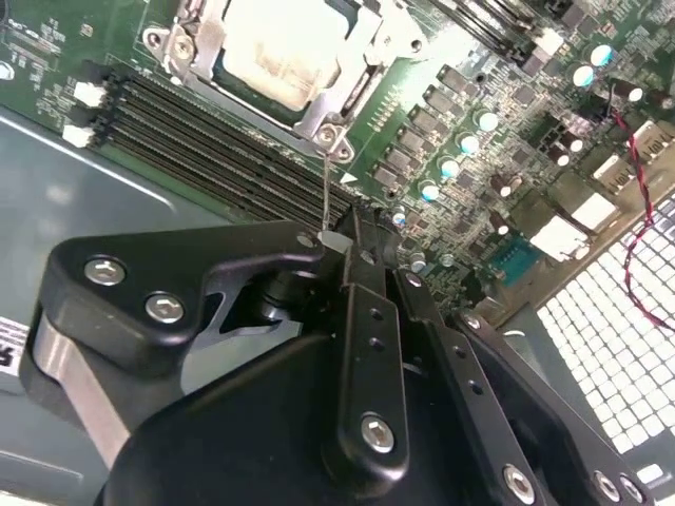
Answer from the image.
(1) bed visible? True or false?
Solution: false
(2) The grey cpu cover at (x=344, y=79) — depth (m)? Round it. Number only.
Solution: 0.18
